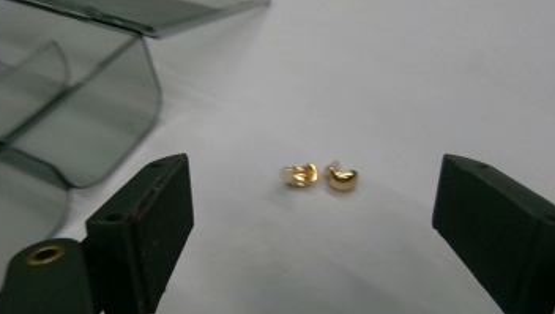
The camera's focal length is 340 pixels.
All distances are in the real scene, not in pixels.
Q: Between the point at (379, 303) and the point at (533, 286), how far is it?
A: Approximately 60 millimetres
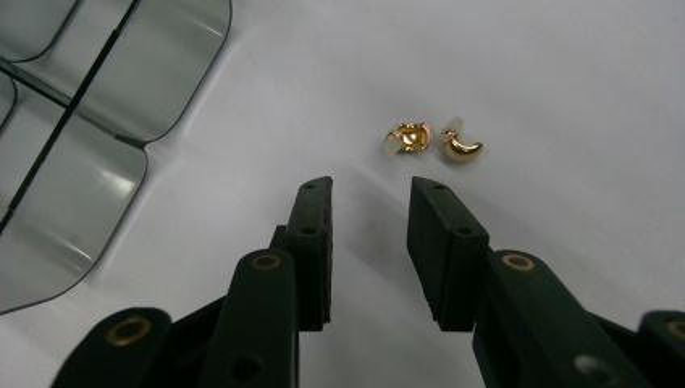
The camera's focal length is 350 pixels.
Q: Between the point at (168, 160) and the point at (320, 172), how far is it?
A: Approximately 57 millimetres
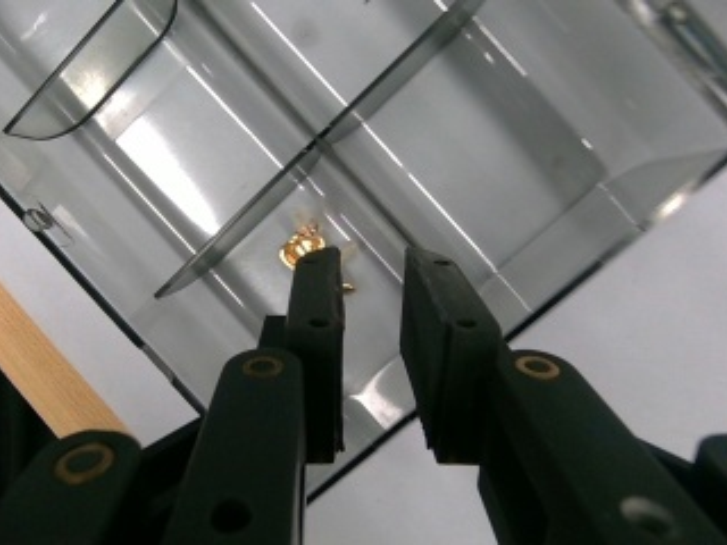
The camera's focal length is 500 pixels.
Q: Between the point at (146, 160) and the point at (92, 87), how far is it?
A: Approximately 25 millimetres
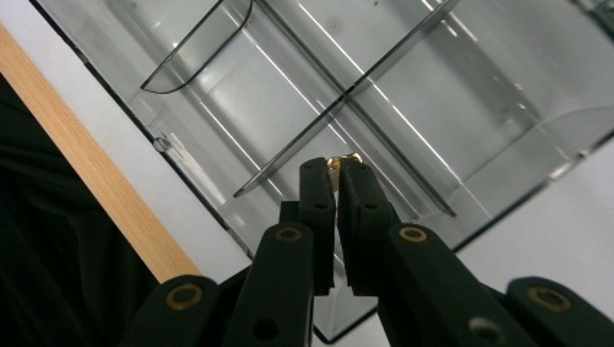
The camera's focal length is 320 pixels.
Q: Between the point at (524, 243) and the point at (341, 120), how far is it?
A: Approximately 95 millimetres
